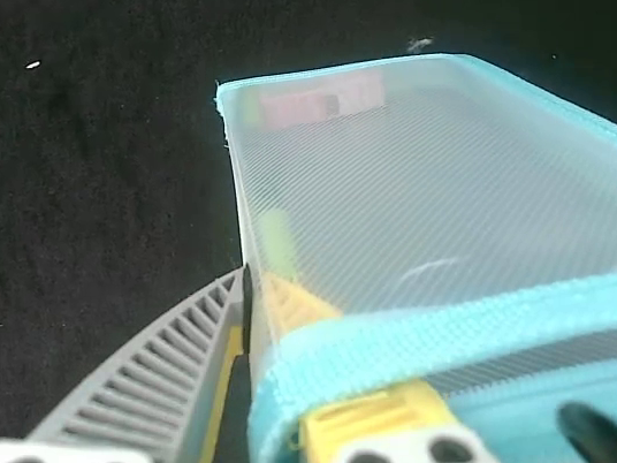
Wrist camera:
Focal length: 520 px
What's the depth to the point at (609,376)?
4.2 inches.

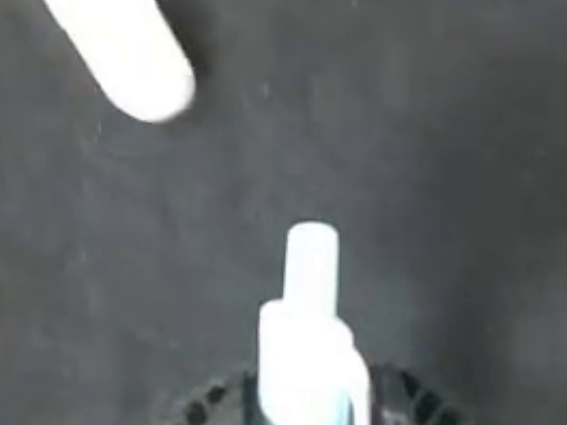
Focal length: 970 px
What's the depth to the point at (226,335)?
6.0 inches.

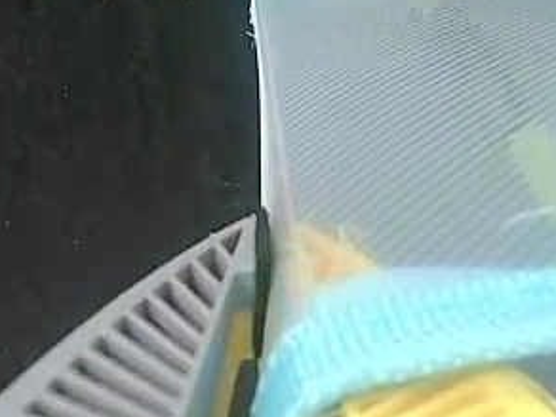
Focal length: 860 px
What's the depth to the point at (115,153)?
11.4 inches.

